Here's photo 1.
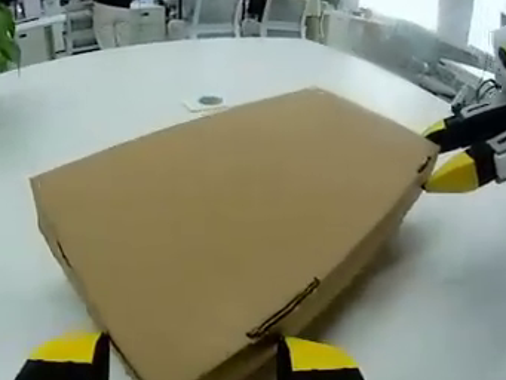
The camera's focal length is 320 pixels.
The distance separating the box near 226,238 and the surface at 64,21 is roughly three hundred eleven centimetres.
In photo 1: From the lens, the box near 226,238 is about thirteen centimetres away.
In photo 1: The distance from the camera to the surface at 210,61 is seventy-four centimetres.
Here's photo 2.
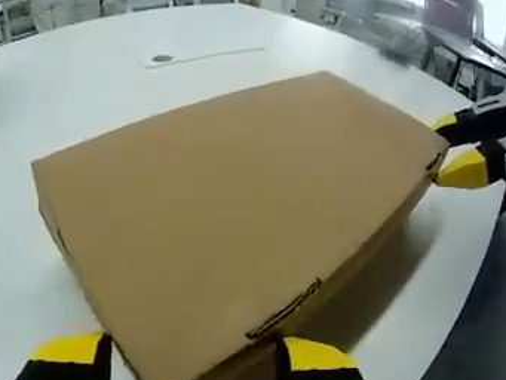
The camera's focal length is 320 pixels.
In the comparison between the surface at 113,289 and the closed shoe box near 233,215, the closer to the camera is the surface at 113,289.
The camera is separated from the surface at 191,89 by forty-five centimetres.
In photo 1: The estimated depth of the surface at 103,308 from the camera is ten centimetres.
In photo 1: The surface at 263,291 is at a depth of eleven centimetres.
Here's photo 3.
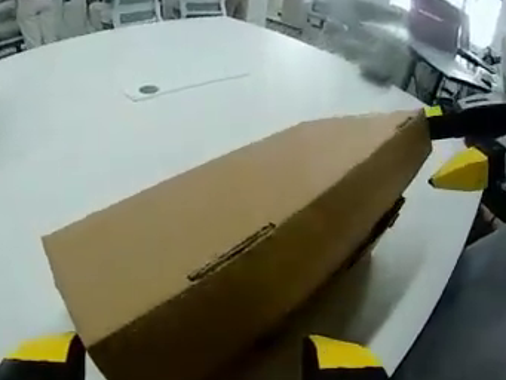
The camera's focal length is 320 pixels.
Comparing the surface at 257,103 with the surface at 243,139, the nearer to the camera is the surface at 243,139.
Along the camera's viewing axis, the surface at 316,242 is fourteen centimetres out.
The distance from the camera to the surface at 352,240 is sixteen centimetres.
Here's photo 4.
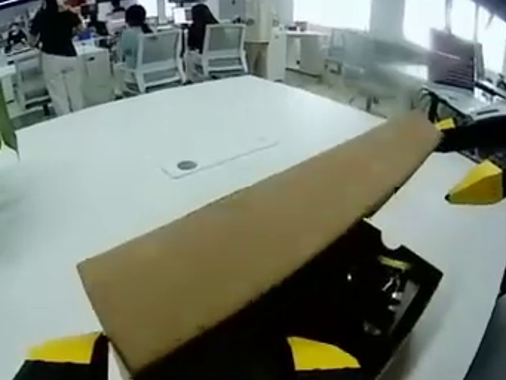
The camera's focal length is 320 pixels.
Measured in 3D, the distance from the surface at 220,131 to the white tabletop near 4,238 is fifty-six centimetres.
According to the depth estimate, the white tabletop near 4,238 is thirty-nine centimetres from the camera.
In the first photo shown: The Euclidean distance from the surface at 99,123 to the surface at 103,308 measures thirty-nine centimetres.
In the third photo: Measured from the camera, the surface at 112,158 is forty-one centimetres away.
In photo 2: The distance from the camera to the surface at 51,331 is sixteen centimetres.
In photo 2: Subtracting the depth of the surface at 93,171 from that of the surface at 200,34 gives fifty-six centimetres.
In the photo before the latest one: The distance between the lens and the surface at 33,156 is thirty-eight centimetres.
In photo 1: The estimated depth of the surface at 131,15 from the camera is two hundred twenty-eight centimetres.
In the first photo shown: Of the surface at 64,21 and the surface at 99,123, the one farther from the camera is the surface at 64,21.
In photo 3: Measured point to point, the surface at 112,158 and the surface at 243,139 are twenty centimetres apart.
